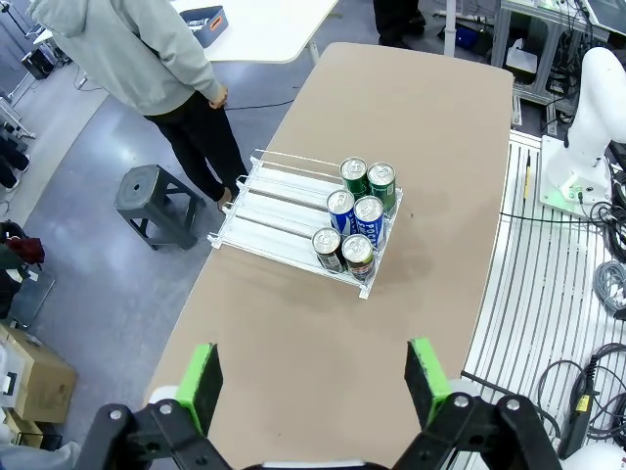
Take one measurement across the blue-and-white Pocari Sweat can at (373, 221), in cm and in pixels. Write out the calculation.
True size ≈ 4.8 cm
Opposite edges: (356, 223), (383, 221)
Size in pixels = √((383 − 356)² + (223 − 221)²) = 27 px
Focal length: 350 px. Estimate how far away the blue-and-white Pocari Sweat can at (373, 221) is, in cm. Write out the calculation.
Distance from the camera = focal length × true size / size in pixels = 350 × 4.8 / 27 = 62.2 cm
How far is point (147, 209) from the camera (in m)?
1.579
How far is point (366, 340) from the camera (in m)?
0.649
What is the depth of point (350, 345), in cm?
65.2
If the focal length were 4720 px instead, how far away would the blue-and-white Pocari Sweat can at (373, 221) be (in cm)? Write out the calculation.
Distance from the camera = focal length × true size / size in pixels = 4720 × 4.8 / 27 = 839.1 cm
